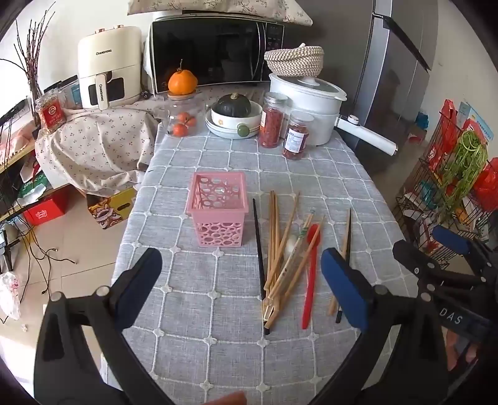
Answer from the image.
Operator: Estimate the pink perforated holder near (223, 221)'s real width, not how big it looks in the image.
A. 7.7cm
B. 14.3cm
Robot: A. 7.7cm
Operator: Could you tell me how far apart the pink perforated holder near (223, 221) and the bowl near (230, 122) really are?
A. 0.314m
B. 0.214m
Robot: A. 0.314m
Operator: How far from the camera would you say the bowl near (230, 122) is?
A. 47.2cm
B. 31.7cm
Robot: A. 47.2cm
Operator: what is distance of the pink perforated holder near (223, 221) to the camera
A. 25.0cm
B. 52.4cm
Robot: A. 25.0cm
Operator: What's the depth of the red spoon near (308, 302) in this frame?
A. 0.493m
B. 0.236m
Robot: B. 0.236m
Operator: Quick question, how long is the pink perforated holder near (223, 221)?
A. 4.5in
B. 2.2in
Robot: A. 4.5in
